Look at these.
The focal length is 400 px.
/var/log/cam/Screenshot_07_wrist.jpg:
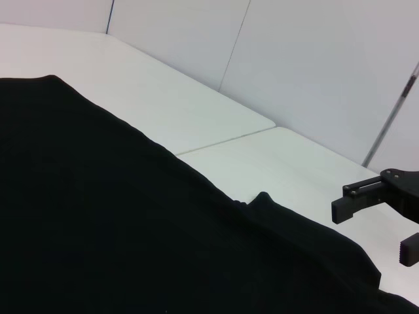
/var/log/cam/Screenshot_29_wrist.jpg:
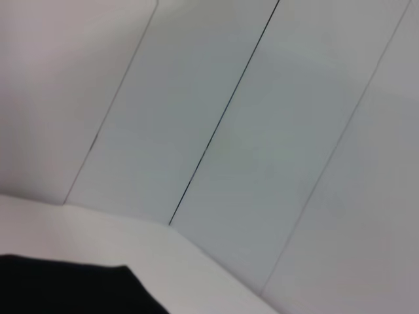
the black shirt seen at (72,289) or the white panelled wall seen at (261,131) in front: black shirt
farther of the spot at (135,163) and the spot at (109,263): spot at (135,163)
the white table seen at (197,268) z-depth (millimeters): 1025
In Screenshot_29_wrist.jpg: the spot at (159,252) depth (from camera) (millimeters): 1005
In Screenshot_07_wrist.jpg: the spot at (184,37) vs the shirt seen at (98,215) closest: shirt seen at (98,215)
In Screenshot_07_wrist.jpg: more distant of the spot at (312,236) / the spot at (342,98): spot at (342,98)
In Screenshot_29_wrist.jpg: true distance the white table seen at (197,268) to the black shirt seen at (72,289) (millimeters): 438
